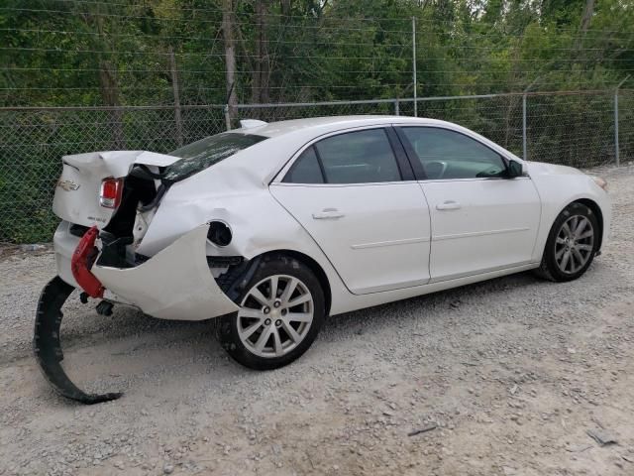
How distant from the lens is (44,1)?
761cm

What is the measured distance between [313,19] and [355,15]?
0.89 meters

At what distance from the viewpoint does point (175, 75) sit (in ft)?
27.5

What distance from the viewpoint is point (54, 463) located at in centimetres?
268

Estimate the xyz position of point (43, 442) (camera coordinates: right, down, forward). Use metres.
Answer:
(-1.42, 1.06, 2.84)

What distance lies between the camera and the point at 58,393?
10.7ft

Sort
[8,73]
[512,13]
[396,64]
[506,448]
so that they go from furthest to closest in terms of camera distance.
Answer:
[512,13]
[396,64]
[8,73]
[506,448]

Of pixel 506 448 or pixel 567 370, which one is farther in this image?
pixel 567 370

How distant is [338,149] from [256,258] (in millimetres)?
1041

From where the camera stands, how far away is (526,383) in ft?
10.6

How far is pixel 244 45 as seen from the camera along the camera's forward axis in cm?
909

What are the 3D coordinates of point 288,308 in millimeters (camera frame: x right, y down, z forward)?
(-178, 448, 3473)

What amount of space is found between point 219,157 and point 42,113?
4.45 m

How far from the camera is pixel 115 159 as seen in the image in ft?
10.8

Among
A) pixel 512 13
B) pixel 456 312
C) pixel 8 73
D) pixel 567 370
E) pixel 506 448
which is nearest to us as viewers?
pixel 506 448

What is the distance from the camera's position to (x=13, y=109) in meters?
6.23

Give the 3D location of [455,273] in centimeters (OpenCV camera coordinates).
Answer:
(106, 27, 423)

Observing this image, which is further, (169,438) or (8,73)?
(8,73)

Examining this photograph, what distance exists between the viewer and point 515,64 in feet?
42.8

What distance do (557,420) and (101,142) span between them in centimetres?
640

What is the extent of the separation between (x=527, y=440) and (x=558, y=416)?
30 centimetres

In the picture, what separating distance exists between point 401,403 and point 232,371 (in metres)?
1.10
